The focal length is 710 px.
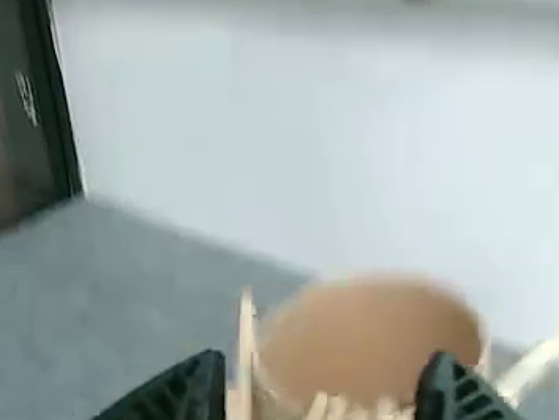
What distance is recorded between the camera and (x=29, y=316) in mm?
573

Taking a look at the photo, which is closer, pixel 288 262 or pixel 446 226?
pixel 446 226

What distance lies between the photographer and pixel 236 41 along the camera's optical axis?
570mm

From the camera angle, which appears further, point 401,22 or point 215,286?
point 215,286

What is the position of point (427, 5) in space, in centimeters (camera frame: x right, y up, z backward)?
(9.3, 12.9, -45.9)

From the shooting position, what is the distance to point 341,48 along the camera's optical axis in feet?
1.67

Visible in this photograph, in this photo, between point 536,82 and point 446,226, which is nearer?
point 536,82

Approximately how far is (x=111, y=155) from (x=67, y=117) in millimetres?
73

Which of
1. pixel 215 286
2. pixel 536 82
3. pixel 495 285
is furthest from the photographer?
pixel 215 286

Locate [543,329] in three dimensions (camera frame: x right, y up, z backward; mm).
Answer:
(182, -82, -491)

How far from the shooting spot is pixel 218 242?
26.50 inches

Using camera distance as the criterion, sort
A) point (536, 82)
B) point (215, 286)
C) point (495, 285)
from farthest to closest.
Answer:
point (215, 286), point (495, 285), point (536, 82)

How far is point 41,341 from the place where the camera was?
0.54m

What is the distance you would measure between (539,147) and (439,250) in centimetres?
10.9

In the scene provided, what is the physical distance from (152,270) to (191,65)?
0.18m

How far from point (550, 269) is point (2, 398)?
1.244ft

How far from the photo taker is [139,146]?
69.3 centimetres

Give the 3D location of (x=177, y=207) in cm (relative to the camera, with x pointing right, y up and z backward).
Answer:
(-9.9, 0.2, -69.3)

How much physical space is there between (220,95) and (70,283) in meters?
0.21

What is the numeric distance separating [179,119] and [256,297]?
0.18 m

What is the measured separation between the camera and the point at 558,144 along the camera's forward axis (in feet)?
1.44

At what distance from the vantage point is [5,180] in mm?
757

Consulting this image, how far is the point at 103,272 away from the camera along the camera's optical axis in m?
0.63
